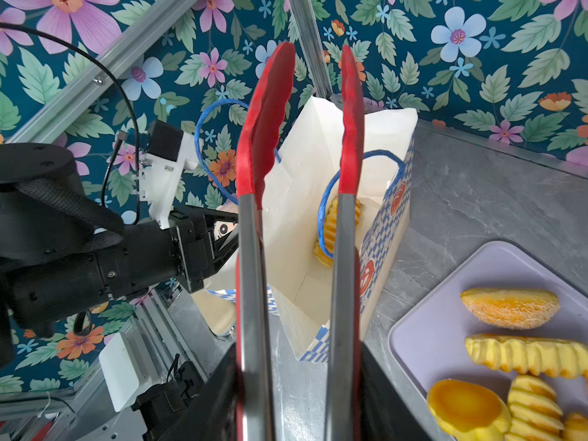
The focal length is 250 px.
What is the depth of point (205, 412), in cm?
6.0
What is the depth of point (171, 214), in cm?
23.5
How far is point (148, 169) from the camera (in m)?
0.23
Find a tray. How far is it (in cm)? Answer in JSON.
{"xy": [425, 337], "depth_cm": 41.0}
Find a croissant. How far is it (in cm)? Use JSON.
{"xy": [565, 359], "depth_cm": 30.2}
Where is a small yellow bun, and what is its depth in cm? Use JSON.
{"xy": [506, 308], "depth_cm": 34.5}
